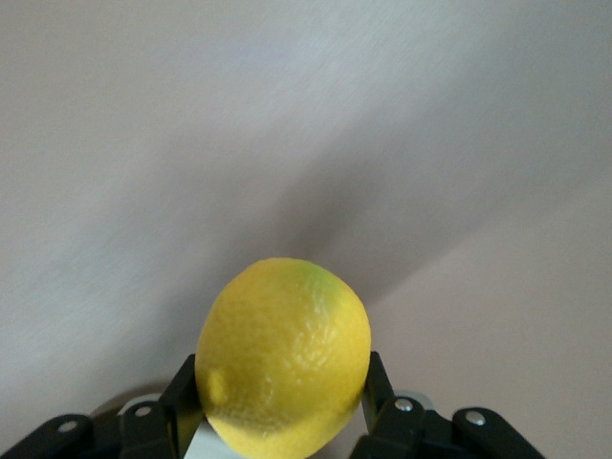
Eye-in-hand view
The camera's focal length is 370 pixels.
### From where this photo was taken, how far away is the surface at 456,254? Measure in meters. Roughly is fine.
0.22 metres

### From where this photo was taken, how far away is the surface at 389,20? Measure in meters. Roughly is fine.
0.18 metres

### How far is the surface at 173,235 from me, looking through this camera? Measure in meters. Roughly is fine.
0.21 metres

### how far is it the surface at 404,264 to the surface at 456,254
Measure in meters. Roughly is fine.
0.03 metres

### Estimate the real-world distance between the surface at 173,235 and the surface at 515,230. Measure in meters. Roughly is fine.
0.20 metres

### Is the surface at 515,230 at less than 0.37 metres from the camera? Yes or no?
yes

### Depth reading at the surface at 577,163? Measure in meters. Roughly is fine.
0.20 metres

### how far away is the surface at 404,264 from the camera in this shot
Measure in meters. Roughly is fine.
0.22 metres

